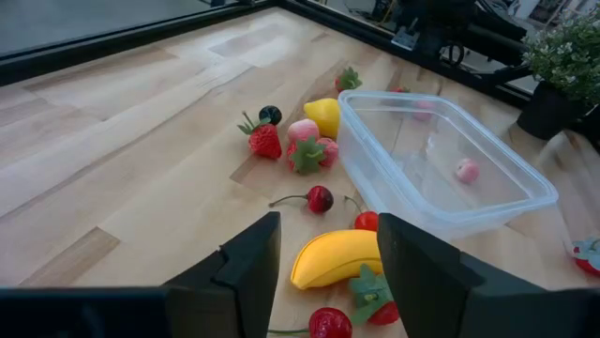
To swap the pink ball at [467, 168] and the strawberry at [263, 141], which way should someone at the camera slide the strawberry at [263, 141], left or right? right
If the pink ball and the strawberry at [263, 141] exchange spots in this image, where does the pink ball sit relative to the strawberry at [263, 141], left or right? left
